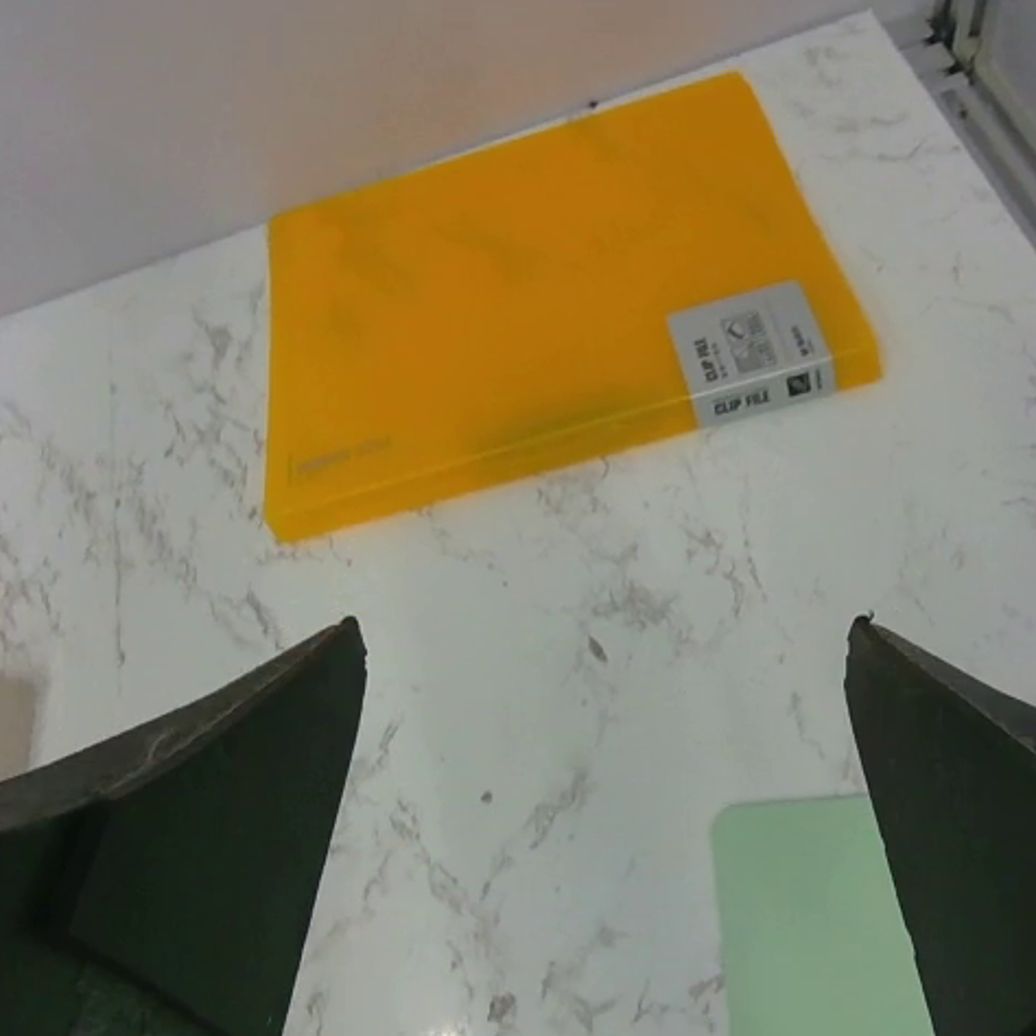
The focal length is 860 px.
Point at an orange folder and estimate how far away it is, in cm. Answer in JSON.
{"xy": [554, 293], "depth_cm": 47.5}
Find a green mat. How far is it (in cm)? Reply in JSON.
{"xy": [857, 916], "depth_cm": 33.0}
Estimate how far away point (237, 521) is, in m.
0.456
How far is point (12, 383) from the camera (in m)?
0.527
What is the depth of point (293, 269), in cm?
52.2
